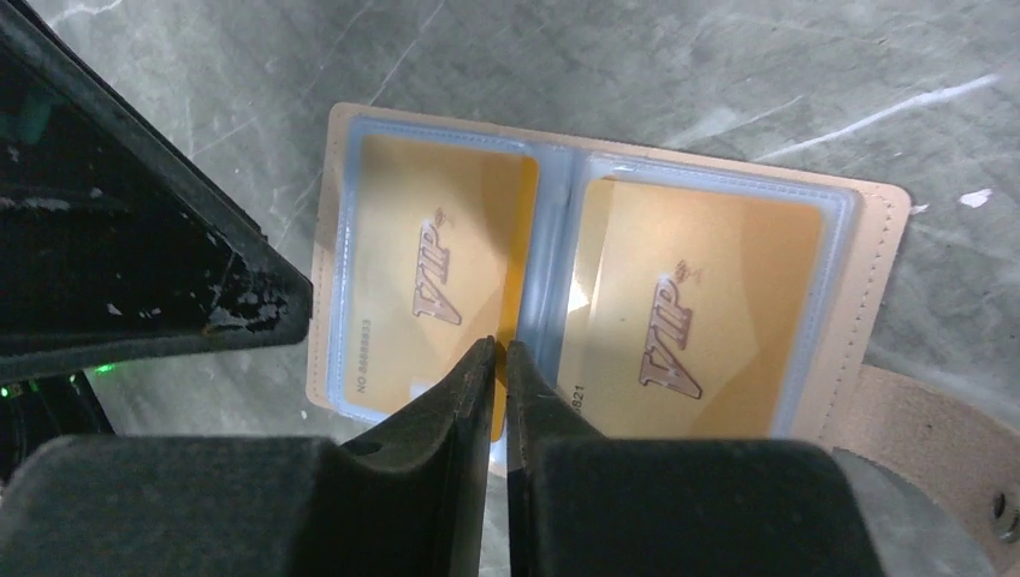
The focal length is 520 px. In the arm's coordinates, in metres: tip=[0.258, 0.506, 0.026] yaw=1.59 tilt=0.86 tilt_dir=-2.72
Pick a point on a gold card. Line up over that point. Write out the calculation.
Gold card: at (695, 259)
Spot straight below the gripper: (499, 351)
Offset right in the picture: about 0.053 m
Offset up in the picture: about 0.027 m
Picture right, in the arm's axes = (cos(yaw), sin(yaw)) = (cos(1.59), sin(1.59)) = (-0.019, 1.000)
Picture up, in the arm's axes = (-sin(yaw), cos(yaw)) = (-1.000, -0.019)
Move = offset right * picture right + offset up * picture up = 0.053 * (-0.019, 1.000) + 0.027 * (-1.000, -0.019) = (-0.028, 0.052) m
Goal = tip + move = (0.258, 0.506) + (-0.028, 0.052) = (0.230, 0.558) m
Length of the move = sqrt((-0.028)^2 + 0.052^2) = 0.059 m
Lined up before the move (within 0.02 m)? 0.059 >= 0.02, so no
